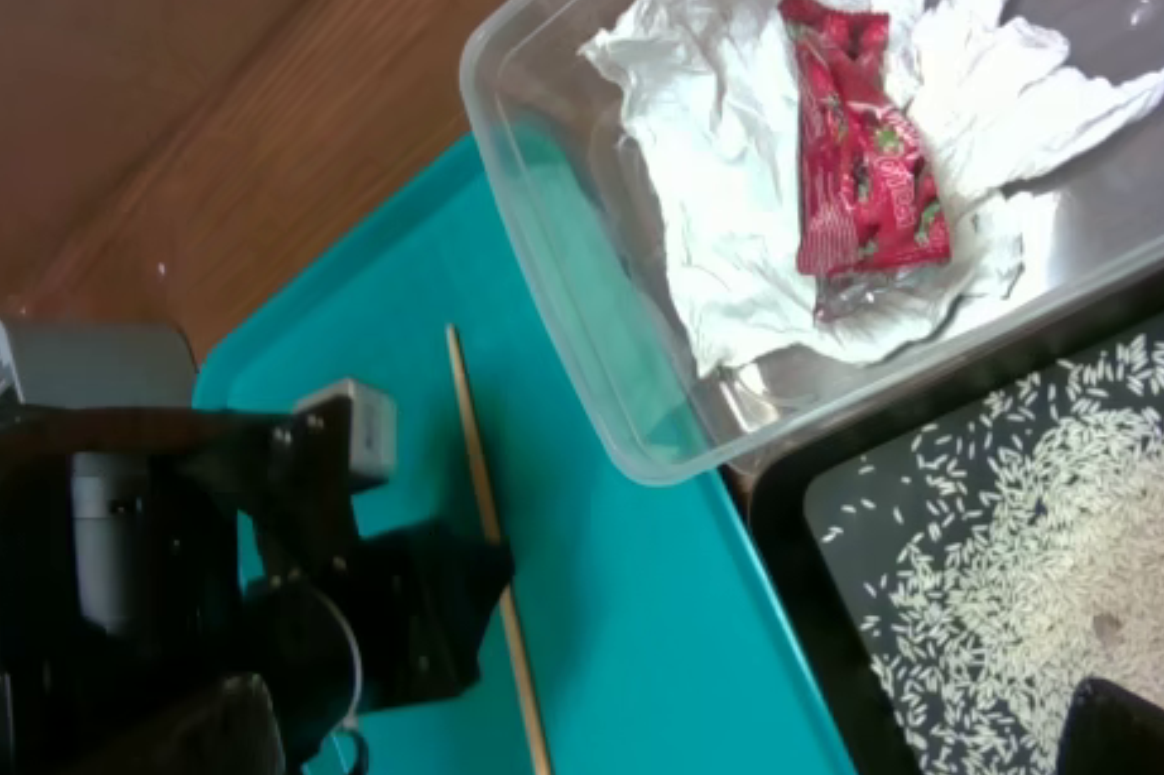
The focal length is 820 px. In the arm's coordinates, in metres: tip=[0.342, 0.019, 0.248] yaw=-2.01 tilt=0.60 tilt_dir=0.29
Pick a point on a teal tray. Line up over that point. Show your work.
Teal tray: pixel (703, 766)
Where the gripper would land: (932, 514)
Gap right in the image ≈ -0.096 m
Gap up in the image ≈ -0.117 m
Image right, in the arm's axes = (cos(yaw), sin(yaw)) = (cos(-2.01), sin(-2.01)) = (-0.425, -0.905)
Image up, in the arm's axes = (-sin(yaw), cos(yaw)) = (0.905, -0.425)
Move = gap right × image right + gap up × image up = -0.096 × (-0.425, -0.905) + (-0.117) × (0.905, -0.425) = (-0.065, 0.137) m
Target = tip + move = (0.342, 0.019) + (-0.065, 0.137) = (0.277, 0.156) m
Distance to move = √((-0.065)² + 0.137²) = 0.152 m
Lined up already (within 0.02 m)? 0.152 ≥ 0.02, so no
